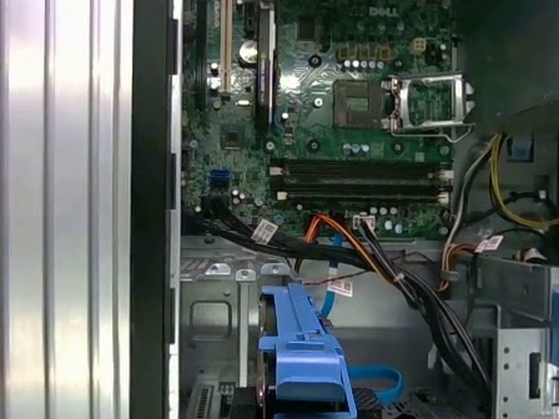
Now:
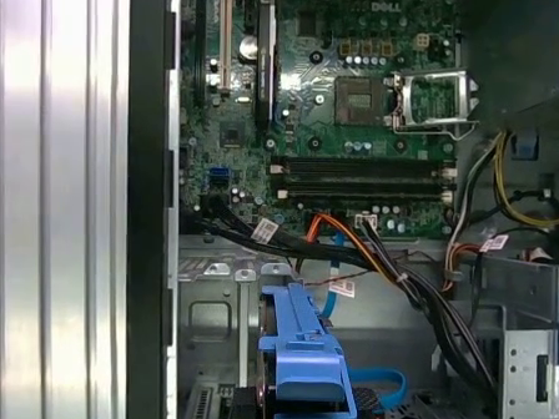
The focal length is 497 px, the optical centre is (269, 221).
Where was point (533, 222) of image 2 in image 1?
[528, 223]
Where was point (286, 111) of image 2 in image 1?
[285, 114]
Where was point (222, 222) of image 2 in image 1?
[223, 223]
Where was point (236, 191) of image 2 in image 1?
[236, 192]
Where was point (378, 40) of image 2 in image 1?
[376, 44]
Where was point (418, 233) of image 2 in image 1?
[415, 234]
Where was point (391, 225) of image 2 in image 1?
[388, 225]
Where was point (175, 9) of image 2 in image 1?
[177, 16]
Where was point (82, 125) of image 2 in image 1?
[86, 125]
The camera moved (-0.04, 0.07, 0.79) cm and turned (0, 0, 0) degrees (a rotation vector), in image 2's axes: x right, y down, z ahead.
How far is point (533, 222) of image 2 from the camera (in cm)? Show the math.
Same point in image 1: (528, 223)
Lens distortion: small
Corrected for the turn = (528, 223) rotated by (0, 0, 0) degrees = (528, 223)
Parallax in x = 528 - 533 = -5 px, too small to triangulate
Depth ≈ 39.9 cm
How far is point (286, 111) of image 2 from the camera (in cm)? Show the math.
Same point in image 1: (285, 114)
Lens distortion: small
Corrected for the turn = (285, 114) rotated by (0, 0, 0) degrees = (285, 114)
Parallax in y = 114 - 111 = 3 px, too small to triangulate
Depth ≈ 42.5 cm
